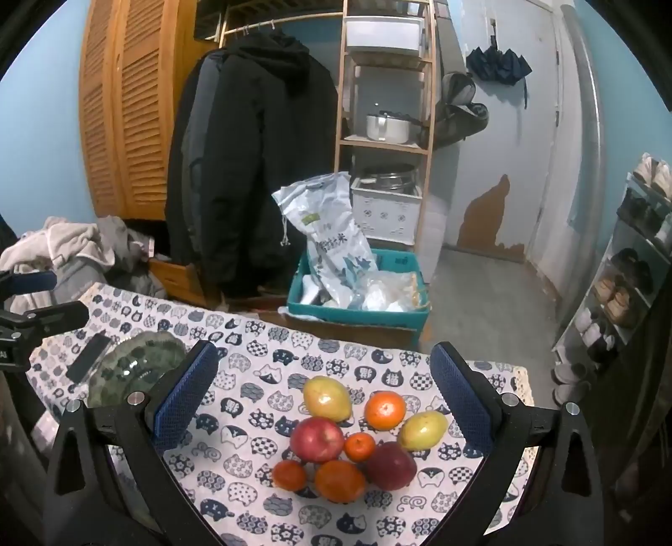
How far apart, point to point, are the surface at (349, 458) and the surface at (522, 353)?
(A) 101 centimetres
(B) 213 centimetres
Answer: A
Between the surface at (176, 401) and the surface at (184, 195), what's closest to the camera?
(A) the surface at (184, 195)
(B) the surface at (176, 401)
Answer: B
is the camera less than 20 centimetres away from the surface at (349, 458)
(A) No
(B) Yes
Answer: A
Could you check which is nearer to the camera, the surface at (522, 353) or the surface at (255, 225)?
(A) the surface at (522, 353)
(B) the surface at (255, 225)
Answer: B
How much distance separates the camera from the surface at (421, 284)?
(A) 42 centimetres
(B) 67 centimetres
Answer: B
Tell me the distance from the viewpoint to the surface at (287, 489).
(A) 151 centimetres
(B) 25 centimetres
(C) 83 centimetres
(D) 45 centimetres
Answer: B
